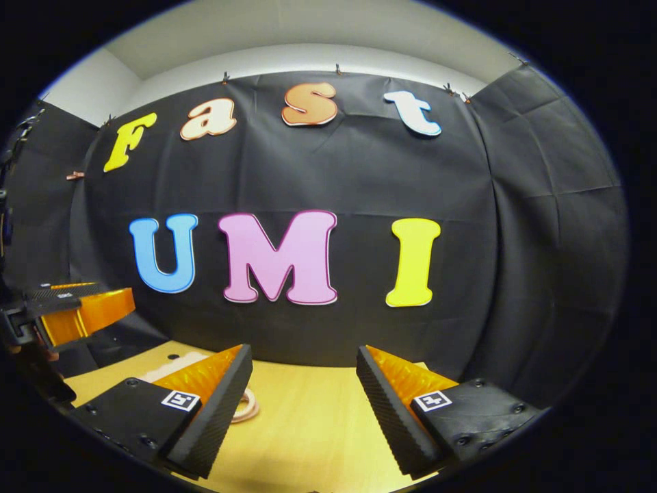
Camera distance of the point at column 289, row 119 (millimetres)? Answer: 637 mm
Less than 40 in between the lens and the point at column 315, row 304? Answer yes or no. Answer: Yes
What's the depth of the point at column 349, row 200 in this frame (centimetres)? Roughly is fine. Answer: 62 cm
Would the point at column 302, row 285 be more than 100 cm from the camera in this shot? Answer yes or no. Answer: No
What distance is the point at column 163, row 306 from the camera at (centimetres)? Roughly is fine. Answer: 63 cm
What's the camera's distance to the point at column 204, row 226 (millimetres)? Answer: 604 mm
